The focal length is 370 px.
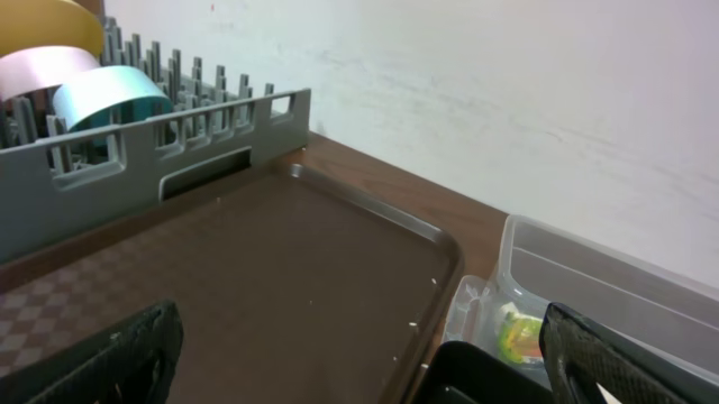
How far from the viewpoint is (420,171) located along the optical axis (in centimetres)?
63.8

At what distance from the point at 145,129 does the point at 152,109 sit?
0.06m

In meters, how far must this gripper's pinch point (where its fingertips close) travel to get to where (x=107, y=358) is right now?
0.05

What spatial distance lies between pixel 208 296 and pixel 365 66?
464 millimetres

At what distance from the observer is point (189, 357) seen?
0.849 ft

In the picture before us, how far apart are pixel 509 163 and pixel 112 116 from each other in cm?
52.7

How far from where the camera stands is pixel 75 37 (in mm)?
454

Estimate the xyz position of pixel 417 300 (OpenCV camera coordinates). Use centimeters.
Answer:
(6.1, 10.0, 36.4)

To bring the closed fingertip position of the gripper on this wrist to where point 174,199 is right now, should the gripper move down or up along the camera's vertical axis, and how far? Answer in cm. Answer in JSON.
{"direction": "up", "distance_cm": 3.6}

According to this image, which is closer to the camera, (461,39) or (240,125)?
(240,125)

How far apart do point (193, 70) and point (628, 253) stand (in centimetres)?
76.4

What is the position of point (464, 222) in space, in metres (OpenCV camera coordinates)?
(0.158, 0.033, 0.532)

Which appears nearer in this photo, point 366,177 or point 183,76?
point 366,177

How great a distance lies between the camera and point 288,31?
66.9 cm

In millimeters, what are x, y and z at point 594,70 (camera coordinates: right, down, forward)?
(317, -173, 480)

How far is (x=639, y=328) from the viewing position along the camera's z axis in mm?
347

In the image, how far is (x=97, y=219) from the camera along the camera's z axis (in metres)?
0.34

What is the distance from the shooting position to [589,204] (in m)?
0.53

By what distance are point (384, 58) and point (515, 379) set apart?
50.5 cm

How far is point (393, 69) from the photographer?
0.60m

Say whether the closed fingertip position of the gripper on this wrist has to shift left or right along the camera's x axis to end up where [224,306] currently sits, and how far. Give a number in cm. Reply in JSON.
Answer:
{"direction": "left", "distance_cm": 11.0}

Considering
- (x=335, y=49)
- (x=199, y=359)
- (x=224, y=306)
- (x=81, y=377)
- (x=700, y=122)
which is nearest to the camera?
(x=81, y=377)

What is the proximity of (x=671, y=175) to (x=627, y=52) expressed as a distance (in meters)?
0.17

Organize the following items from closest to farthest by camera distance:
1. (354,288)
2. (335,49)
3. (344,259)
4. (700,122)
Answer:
1. (354,288)
2. (344,259)
3. (700,122)
4. (335,49)

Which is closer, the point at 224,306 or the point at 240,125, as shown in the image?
the point at 224,306

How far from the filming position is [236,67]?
748 mm

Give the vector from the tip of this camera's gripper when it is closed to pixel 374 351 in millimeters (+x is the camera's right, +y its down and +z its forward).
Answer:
(15, 90, 205)
